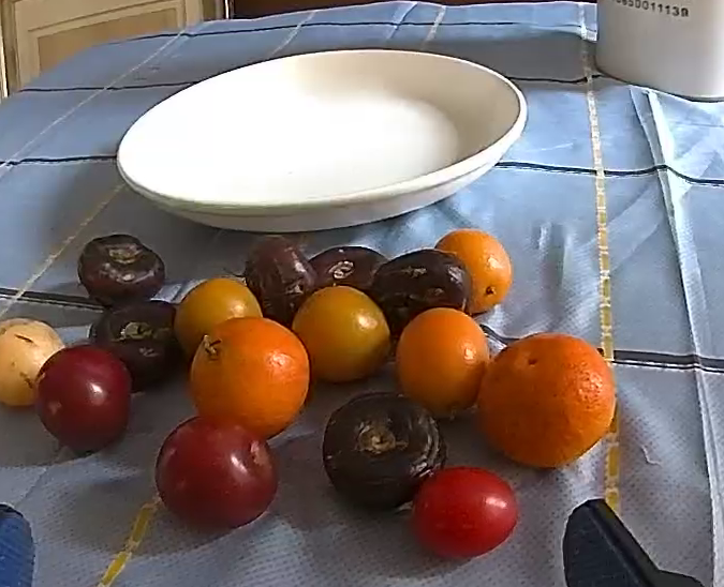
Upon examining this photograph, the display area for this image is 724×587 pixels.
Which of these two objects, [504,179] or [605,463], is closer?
[605,463]

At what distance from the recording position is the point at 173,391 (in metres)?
0.269

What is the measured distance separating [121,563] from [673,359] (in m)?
0.228

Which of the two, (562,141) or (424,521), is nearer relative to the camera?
(424,521)

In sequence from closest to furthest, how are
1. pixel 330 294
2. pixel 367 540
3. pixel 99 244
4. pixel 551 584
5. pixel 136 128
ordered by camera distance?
pixel 551 584
pixel 367 540
pixel 330 294
pixel 99 244
pixel 136 128

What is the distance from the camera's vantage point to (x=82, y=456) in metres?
0.242

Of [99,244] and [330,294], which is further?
[99,244]

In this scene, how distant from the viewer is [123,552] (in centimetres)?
20.3

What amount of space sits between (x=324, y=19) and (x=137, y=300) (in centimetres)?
53.6

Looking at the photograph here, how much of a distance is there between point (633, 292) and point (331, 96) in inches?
11.60

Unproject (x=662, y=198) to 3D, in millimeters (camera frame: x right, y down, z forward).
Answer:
(175, -56, 354)

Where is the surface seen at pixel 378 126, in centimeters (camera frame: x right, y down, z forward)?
(1.2, -11.6, 45.3)

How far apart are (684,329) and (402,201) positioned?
0.148 m

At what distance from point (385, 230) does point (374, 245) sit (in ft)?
0.050

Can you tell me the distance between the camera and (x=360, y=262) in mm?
299

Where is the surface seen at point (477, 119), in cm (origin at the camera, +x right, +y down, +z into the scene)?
(7.8, -11.6, 42.6)

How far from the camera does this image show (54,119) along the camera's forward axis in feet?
1.897

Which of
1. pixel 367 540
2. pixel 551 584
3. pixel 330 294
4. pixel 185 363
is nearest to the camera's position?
pixel 551 584

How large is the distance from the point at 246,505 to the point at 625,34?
47.6 cm

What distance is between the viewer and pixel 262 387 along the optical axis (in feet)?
0.733

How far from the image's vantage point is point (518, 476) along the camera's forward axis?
0.218 m

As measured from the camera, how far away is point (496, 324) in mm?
284

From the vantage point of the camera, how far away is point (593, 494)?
0.683 feet
